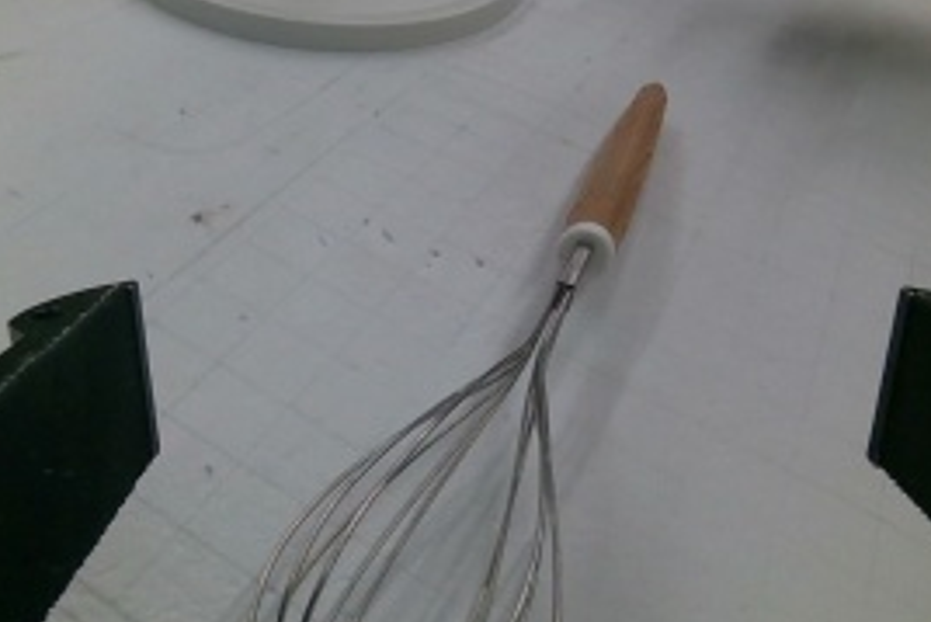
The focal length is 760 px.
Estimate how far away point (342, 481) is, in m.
0.180
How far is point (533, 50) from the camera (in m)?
0.343
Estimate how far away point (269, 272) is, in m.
0.224
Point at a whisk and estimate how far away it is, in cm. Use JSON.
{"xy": [328, 575], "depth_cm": 16.4}
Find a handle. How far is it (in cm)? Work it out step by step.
Pixel: (599, 220)
Opposite edges: (591, 162), (642, 184)
Size in the image = √((642 - 591)² + (184 - 162)²) = 56 px
Actual size ≈ 1.8 cm
Depth = focal length · actual size / size in the image = 760 · 1.8 / 56 = 24.4 cm
